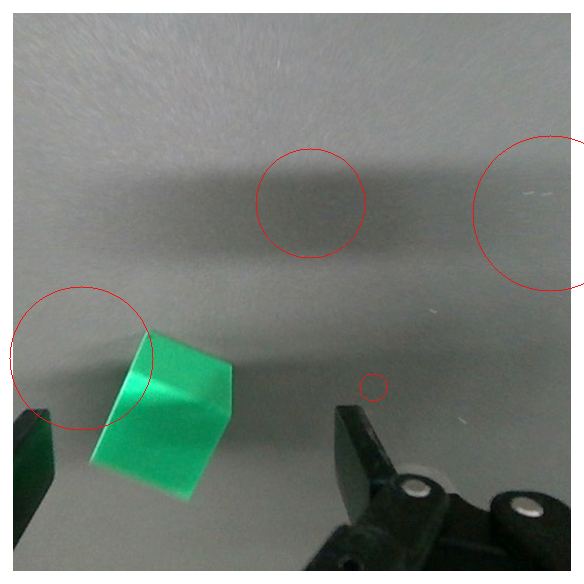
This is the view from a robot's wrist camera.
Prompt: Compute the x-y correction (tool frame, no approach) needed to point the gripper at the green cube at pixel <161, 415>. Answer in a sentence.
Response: To point right at the green cube at pixel <161, 415>, I need to shift 11 millimeters to the left and 9 millimeters up.

